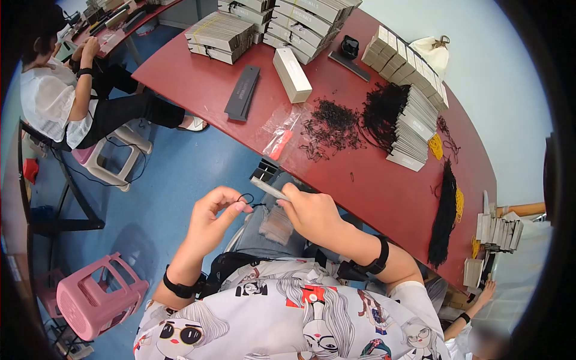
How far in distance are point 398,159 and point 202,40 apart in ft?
1.670

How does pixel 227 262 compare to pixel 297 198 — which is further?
pixel 227 262

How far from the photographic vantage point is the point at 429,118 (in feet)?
1.215

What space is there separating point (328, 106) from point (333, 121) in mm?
35

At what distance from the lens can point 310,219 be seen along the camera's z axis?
0.868 ft

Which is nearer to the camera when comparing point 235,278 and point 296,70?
point 296,70

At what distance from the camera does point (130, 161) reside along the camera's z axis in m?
0.847

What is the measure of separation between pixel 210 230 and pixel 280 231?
0.879 ft

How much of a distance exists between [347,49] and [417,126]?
29.7 centimetres

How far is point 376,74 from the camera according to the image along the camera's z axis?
1.414 ft

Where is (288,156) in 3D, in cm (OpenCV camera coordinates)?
(2.2, -3.9, 32.4)

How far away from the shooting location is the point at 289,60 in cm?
32.1

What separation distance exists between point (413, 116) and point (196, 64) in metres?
0.543

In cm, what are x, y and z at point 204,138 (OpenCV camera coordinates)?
(-45.4, -26.1, 109.0)

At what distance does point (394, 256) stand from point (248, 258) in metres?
0.375

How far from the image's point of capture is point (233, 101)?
0.994 ft

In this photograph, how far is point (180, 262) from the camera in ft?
0.799

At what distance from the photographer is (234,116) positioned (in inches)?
11.93

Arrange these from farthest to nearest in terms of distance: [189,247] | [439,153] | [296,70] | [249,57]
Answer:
[439,153]
[249,57]
[296,70]
[189,247]

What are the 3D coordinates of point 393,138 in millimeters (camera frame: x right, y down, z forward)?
(281, -99, 373)

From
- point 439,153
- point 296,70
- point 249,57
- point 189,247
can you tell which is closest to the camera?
point 189,247

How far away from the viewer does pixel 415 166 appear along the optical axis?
0.375 m
